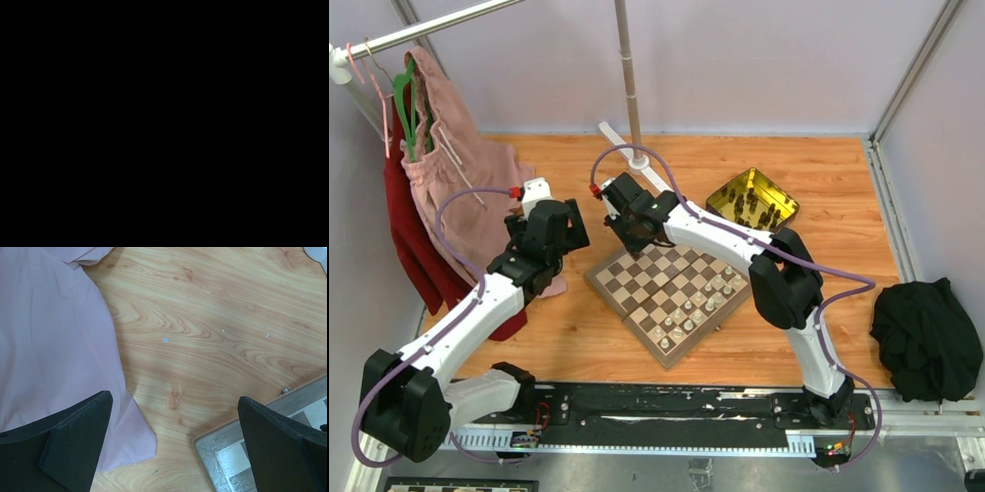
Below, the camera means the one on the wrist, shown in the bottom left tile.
Tool tip moves 40mm along its heading. Still short of the plain dusty-pink cloth near (21,339) afterwards? (yes/no)
Yes
In order to align with the plain dusty-pink cloth near (21,339), should the arm translate left or right?
Left, judging by the image.
